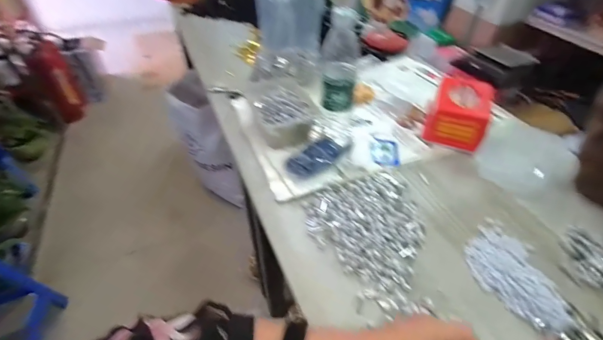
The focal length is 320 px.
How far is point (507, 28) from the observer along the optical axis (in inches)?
67.45

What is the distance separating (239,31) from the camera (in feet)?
3.746

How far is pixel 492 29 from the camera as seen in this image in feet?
5.756

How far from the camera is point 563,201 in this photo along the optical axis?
51.4 centimetres

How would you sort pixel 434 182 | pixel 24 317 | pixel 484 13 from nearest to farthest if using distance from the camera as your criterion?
pixel 434 182 < pixel 24 317 < pixel 484 13

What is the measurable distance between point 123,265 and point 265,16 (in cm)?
117.5

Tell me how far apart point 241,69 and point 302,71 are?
313 mm

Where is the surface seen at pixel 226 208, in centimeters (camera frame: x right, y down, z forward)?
(-35.1, 18.0, 148.6)

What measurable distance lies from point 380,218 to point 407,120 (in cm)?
27.8

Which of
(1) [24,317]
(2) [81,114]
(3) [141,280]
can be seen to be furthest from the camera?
(2) [81,114]

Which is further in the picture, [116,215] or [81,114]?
[81,114]

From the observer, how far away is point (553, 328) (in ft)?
1.205

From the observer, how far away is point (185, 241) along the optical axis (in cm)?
142.3

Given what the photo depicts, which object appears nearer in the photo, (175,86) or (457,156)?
(457,156)

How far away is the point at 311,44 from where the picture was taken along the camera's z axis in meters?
0.725

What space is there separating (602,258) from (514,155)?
0.229m

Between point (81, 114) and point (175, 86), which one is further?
point (81, 114)

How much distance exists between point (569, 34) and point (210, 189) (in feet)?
6.166

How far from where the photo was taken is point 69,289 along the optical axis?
1240mm

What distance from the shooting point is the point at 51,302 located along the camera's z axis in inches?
45.93

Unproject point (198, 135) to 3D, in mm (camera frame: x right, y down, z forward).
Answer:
(-379, -126, 1168)

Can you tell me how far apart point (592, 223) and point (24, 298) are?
1.585 metres

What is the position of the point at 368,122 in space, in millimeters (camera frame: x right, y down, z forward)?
(136, -97, 646)
